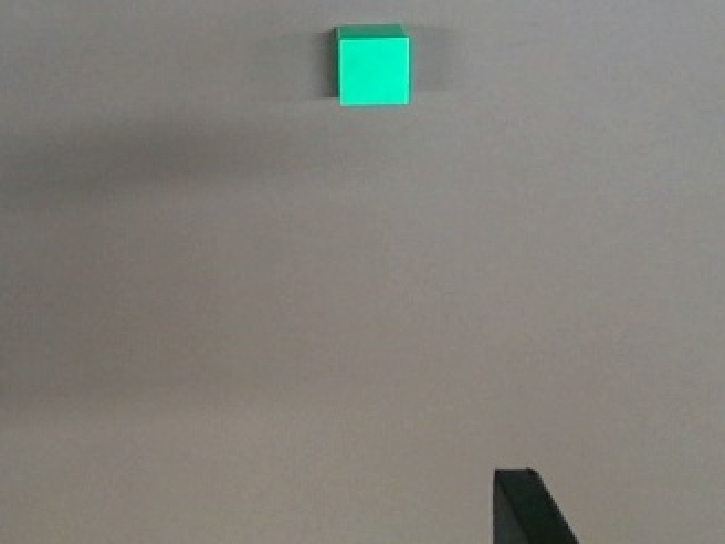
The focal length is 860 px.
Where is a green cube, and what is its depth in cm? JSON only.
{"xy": [374, 51], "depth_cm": 43.1}
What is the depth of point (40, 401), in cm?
54.7
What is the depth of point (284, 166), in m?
0.486
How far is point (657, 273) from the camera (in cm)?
50.6
